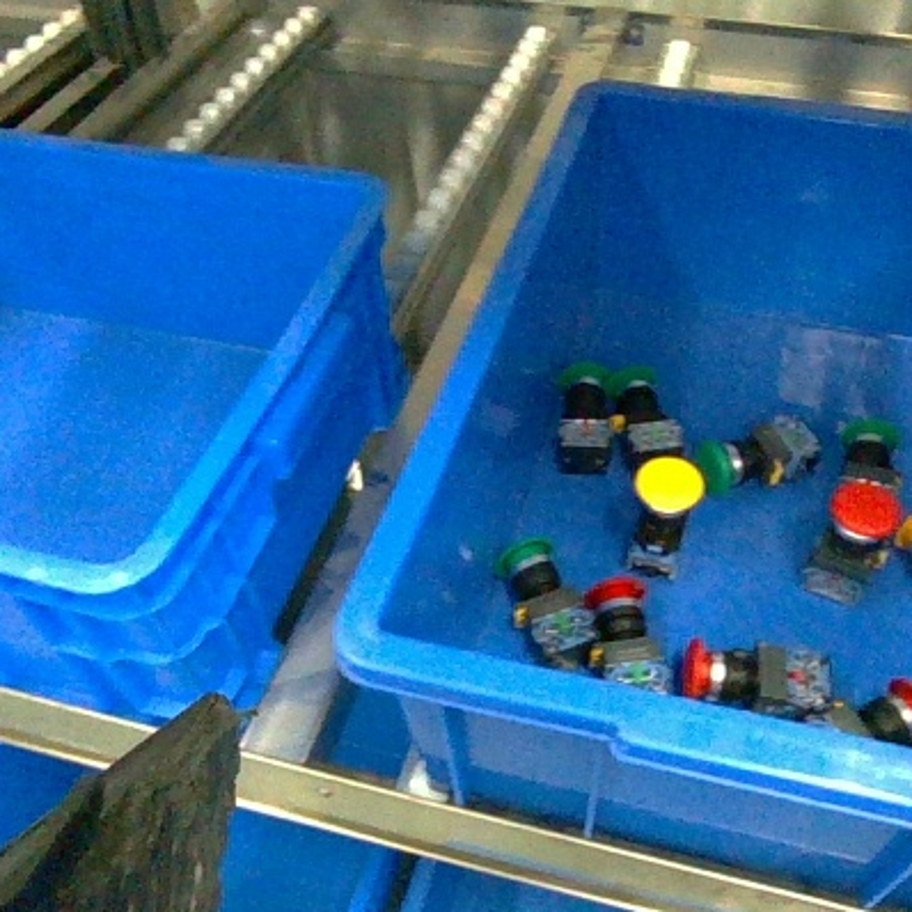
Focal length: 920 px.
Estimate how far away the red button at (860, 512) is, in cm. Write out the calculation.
Actual span ~ 4.0 cm
Opposite edges: (830, 512), (901, 512)
Apparent span = 901 - 830 = 71 px
Distance from the camera = focal length * actual span / apparent span = 920 * 4.0 / 71 = 51.8 cm
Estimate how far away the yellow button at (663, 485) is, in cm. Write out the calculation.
Actual span ~ 3.9 cm
Opposite edges: (635, 485), (704, 485)
Apparent span = 704 - 635 = 69 px
Distance from the camera = focal length * actual span / apparent span = 920 * 3.9 / 69 = 52.0 cm
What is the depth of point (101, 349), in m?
0.700
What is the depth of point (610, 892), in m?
0.450
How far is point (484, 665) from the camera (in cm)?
34.1
